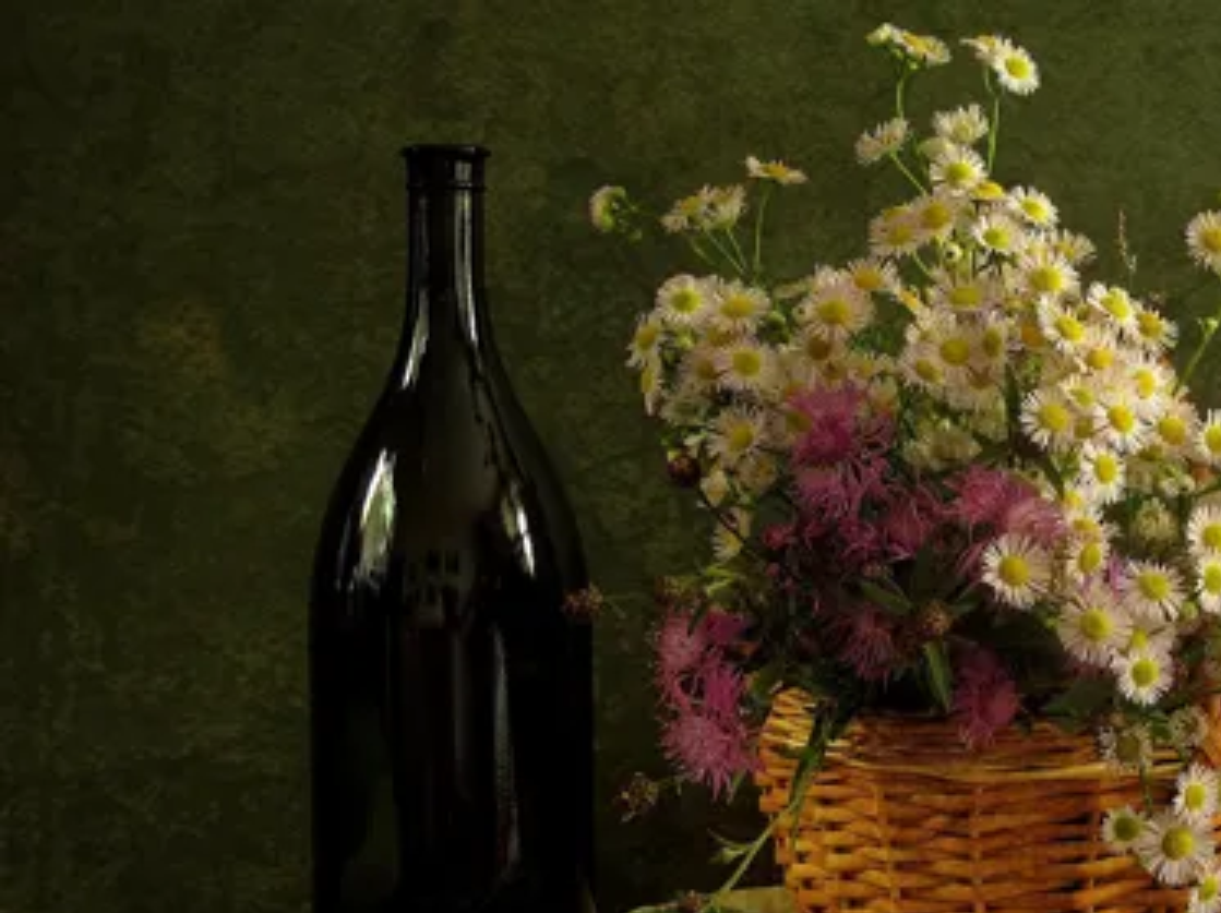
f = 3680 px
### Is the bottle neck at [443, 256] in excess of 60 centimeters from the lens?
yes

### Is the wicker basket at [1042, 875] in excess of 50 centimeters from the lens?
yes

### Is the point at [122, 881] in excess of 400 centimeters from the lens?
no

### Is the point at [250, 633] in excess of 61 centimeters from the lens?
yes

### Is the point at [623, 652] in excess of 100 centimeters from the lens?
yes

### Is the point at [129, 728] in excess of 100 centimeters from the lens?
yes

